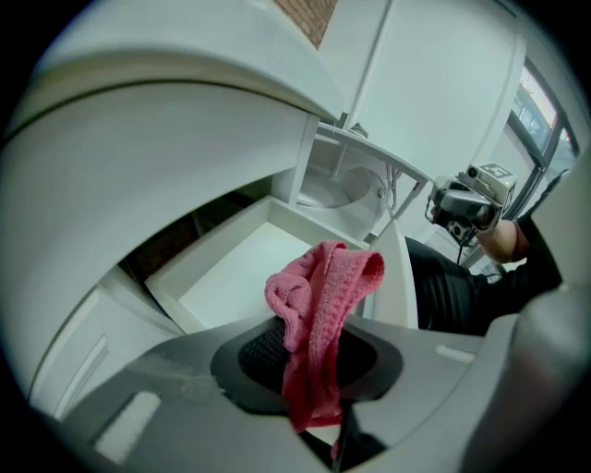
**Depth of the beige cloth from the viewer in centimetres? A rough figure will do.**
Beige cloth not found.

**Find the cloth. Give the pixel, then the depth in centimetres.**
<323, 296>, 8cm

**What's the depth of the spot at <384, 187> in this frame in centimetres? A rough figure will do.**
61cm.

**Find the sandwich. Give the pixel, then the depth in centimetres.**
Not visible.

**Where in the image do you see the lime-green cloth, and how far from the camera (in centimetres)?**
Not found.

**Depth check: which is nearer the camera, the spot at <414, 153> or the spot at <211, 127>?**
The spot at <211, 127>.

